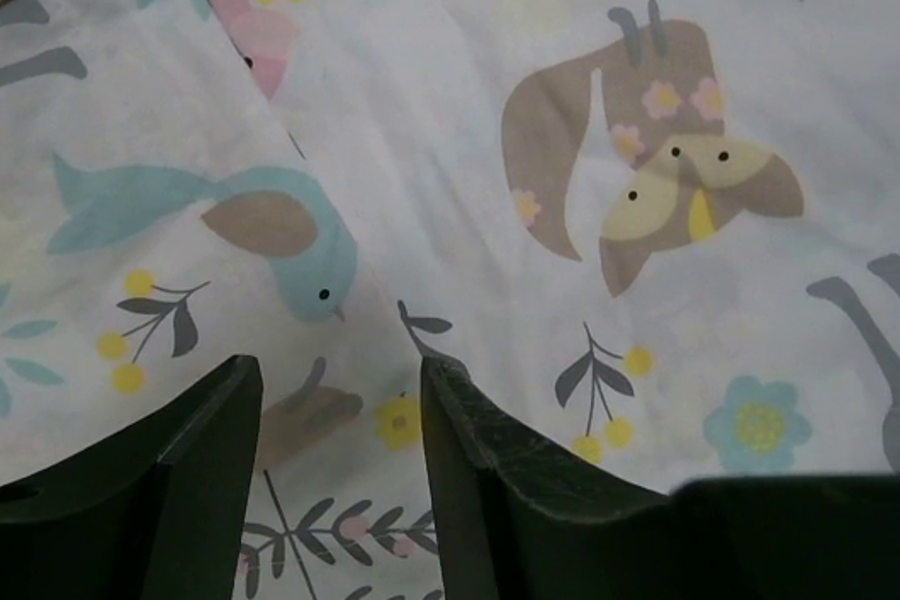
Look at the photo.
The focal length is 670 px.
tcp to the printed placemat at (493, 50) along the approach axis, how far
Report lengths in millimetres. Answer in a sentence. The remaining forward travel before the fingers are even with the printed placemat at (493, 50) is 55 mm.
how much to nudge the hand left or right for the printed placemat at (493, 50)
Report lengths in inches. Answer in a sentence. Compared with the fingertips, the printed placemat at (493, 50) sits off to the side by 1.4 in right.
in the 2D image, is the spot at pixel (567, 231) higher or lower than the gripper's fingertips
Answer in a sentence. The spot at pixel (567, 231) is higher in the 2D image.
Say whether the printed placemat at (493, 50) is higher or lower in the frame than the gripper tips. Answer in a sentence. The printed placemat at (493, 50) is higher in the frame.
